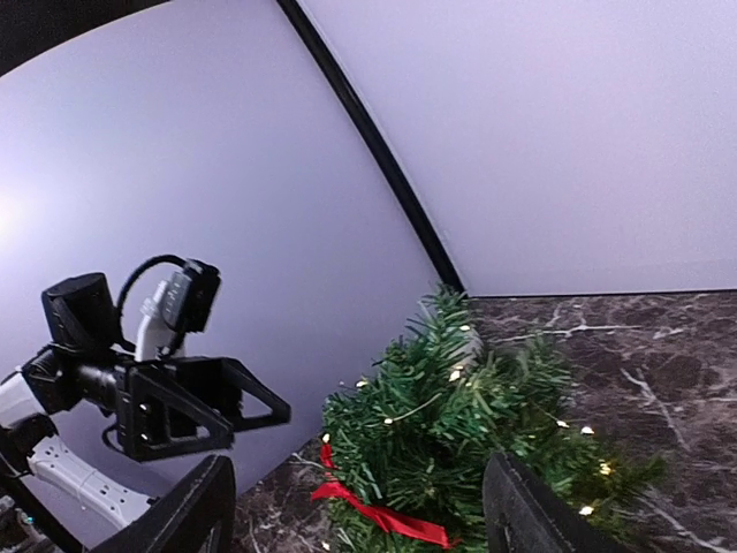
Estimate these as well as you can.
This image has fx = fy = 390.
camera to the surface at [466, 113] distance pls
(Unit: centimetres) approx. 64.8 cm
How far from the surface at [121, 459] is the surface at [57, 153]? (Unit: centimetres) approx. 56.4 cm
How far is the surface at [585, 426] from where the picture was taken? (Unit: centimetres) approx. 39.0 cm
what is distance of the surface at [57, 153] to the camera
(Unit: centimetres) approx. 54.2 cm
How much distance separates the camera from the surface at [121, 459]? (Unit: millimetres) approx. 577 mm
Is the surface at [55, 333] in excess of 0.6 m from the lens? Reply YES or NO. NO
